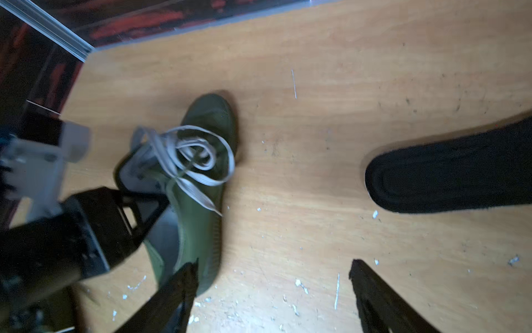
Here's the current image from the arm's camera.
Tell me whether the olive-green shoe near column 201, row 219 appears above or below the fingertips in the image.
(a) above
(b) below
(a)
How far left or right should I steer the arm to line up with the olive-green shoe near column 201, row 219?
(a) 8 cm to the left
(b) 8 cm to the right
(a)
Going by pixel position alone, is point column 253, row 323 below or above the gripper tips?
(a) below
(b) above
(a)
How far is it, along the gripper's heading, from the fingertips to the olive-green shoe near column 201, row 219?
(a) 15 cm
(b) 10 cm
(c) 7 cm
(b)
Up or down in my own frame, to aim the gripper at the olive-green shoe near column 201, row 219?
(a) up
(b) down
(b)
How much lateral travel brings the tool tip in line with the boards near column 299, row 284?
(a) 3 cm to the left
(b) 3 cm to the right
(b)
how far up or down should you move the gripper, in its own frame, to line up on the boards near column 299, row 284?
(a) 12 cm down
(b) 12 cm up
(a)
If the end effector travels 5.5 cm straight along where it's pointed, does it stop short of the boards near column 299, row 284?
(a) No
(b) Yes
(b)
